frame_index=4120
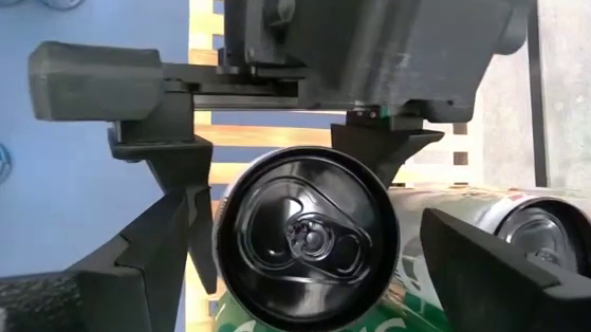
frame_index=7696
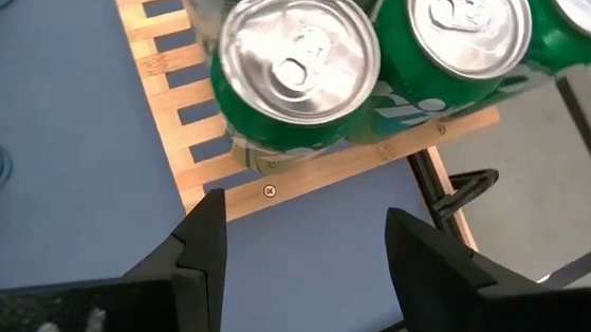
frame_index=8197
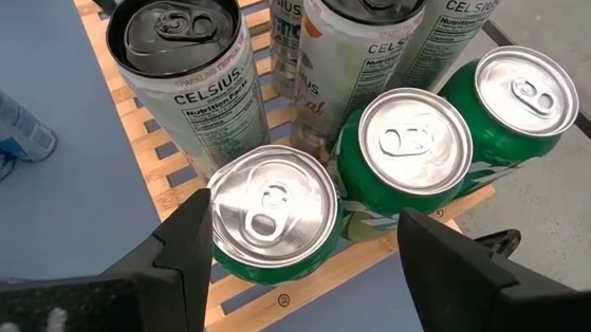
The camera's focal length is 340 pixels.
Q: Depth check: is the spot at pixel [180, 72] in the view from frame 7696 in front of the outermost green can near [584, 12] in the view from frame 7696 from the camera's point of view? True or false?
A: false
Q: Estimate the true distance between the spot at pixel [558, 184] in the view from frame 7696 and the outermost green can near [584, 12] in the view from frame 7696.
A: 158.3 cm
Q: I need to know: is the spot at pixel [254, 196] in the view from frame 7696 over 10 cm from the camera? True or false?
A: true
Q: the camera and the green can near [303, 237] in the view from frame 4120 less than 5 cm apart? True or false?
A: false
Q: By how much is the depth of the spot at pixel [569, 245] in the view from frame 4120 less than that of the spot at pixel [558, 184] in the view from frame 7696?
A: 127.4 cm
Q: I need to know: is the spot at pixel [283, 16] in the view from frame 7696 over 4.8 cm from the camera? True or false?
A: true
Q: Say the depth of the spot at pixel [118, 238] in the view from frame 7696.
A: 35.8 cm
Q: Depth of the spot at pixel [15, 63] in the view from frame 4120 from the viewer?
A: 34.7 cm
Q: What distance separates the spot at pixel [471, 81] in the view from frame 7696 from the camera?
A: 13.5 cm
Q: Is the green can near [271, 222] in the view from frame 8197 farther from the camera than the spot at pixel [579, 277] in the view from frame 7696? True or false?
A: false
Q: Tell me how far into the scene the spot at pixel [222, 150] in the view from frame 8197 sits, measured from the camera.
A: 16.5 cm
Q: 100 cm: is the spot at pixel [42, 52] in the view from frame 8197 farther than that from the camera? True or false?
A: false
